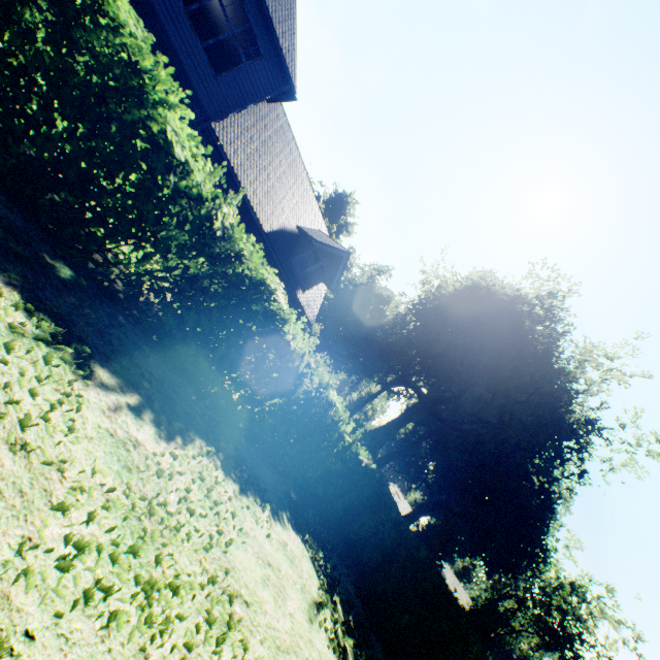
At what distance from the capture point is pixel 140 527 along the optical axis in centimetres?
317

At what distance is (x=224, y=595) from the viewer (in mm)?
3574

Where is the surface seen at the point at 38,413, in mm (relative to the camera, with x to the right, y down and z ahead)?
(-2435, 694, 2758)

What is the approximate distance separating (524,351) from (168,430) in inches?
1432

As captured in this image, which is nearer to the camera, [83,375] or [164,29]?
[83,375]

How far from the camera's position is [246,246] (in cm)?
605

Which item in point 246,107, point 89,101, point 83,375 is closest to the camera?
point 83,375

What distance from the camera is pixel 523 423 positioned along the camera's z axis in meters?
34.6

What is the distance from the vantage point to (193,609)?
3.12 metres

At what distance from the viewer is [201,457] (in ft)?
16.0

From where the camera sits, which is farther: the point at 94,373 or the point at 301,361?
the point at 301,361

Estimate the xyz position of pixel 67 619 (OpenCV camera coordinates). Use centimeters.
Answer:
(-174, 191, 218)

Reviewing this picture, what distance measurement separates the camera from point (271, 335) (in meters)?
6.31

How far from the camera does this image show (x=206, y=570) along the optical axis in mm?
3578

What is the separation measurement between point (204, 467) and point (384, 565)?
10090 millimetres

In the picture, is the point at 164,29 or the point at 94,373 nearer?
the point at 94,373

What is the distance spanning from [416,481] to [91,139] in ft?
177

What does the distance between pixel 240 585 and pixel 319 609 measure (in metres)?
2.81

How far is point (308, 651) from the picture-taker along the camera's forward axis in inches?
184

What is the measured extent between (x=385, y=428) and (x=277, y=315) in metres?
39.3

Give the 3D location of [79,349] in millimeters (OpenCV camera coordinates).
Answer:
(-2611, 199, 3445)

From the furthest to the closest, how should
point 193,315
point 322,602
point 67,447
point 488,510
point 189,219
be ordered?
point 488,510 → point 322,602 → point 193,315 → point 189,219 → point 67,447

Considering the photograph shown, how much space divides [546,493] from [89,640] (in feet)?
154
